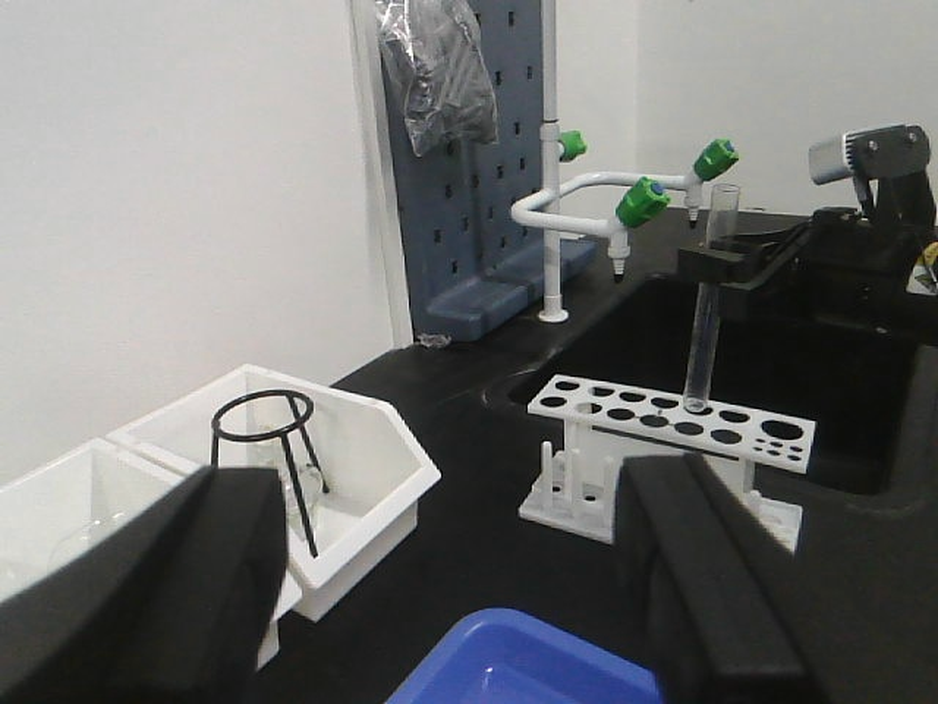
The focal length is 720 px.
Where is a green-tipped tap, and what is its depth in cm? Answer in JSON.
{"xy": [647, 198], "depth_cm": 78.5}
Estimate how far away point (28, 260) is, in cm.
60.9
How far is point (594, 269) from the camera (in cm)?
126.8
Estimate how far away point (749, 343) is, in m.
1.129
